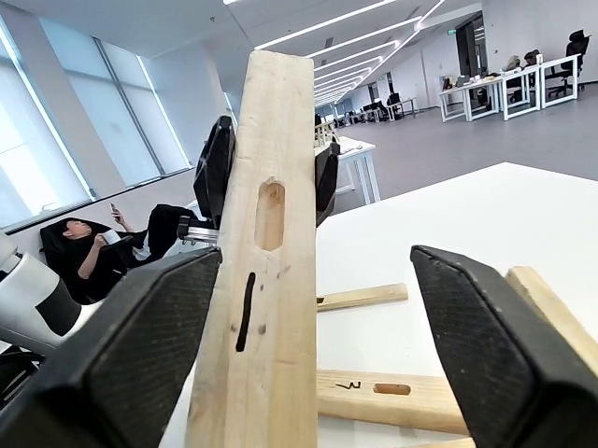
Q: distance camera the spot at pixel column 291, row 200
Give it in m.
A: About 0.141 m from the camera.
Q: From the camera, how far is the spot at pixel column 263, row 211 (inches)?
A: Maybe 5.3 in.
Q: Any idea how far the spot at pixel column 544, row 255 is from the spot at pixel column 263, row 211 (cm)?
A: About 40.5 cm, straight-line.
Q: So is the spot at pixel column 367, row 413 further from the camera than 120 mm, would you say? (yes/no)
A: yes
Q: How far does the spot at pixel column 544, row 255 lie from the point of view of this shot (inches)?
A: The spot at pixel column 544, row 255 sits about 14.6 in away.
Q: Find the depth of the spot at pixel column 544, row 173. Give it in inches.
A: Around 23.9 in.
